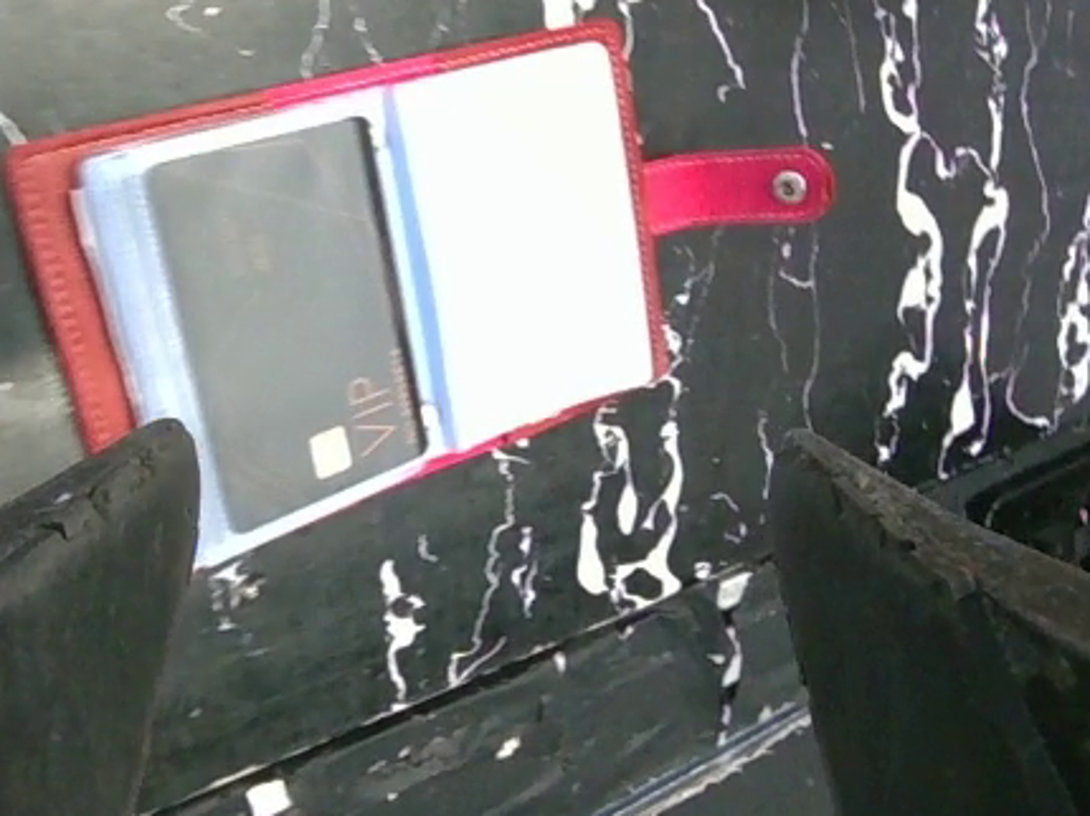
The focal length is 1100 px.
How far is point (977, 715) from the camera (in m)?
0.084
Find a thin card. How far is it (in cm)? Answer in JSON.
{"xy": [267, 209], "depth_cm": 23.9}
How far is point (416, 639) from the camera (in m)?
0.299
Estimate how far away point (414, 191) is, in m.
0.261
